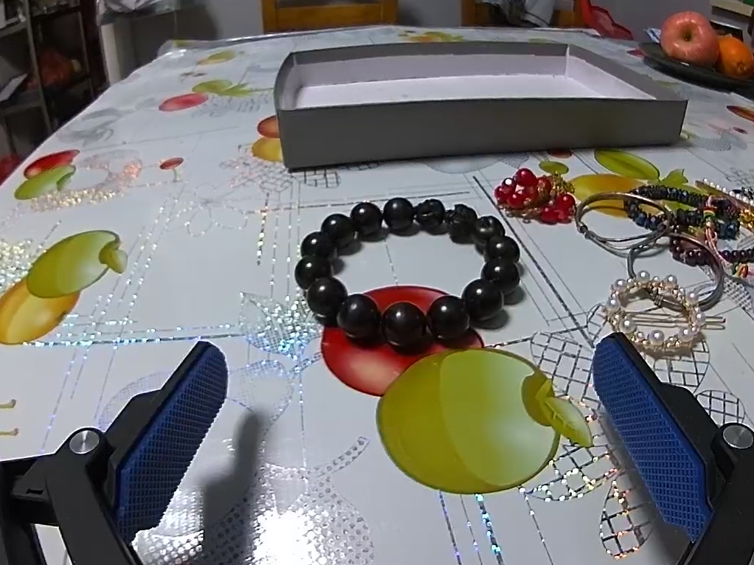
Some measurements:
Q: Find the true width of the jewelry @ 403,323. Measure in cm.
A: The true width of the jewelry @ 403,323 is 8.3 centimeters.
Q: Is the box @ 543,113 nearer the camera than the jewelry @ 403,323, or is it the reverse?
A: Between the box @ 543,113 and the jewelry @ 403,323, the lens is nearest to the jewelry.
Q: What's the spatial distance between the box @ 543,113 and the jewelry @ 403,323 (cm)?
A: The box @ 543,113 and the jewelry @ 403,323 are 18.3 centimeters apart.
